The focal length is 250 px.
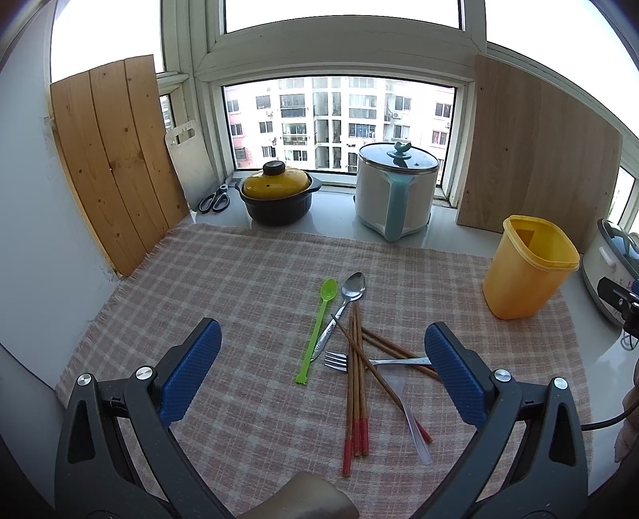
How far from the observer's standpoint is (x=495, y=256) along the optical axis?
1.068ft

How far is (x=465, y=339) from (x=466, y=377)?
29.7 cm

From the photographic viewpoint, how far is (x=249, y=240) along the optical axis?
49.3 cm

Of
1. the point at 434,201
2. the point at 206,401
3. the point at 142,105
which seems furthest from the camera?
the point at 434,201

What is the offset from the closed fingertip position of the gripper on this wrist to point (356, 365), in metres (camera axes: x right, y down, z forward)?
(0.045, 0.107, 0.153)

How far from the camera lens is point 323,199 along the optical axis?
618 mm

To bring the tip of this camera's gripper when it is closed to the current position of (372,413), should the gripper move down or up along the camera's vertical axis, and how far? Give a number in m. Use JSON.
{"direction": "down", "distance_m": 0.155}

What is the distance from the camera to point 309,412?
24.5cm

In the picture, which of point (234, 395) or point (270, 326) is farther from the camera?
point (270, 326)

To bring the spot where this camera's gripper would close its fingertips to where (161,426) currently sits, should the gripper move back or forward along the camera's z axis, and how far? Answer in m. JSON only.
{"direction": "back", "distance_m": 0.087}

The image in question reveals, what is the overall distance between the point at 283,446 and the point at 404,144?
0.52 m

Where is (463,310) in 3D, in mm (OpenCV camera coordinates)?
(229, 94, 341)

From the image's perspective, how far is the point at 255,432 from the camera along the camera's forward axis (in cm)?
22.3

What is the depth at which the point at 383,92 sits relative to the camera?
0.50m

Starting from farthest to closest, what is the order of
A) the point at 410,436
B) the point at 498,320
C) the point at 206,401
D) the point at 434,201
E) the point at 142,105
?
1. the point at 434,201
2. the point at 142,105
3. the point at 498,320
4. the point at 206,401
5. the point at 410,436

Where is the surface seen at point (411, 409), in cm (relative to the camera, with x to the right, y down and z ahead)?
(10.9, 18.9, 23.8)

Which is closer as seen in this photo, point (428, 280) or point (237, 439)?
point (237, 439)

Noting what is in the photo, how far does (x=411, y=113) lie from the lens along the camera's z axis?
0.52m

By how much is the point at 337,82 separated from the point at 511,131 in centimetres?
43.2

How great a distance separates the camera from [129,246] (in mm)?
416

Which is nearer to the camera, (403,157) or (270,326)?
(270,326)

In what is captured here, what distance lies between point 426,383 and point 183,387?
0.958 feet

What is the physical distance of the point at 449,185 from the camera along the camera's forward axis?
22.62 inches

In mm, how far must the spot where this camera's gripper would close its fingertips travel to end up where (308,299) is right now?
250

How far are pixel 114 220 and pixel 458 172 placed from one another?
792 mm

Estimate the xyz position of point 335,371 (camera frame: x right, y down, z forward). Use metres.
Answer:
(0.019, 0.152, 0.286)

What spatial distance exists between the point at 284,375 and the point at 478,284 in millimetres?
358
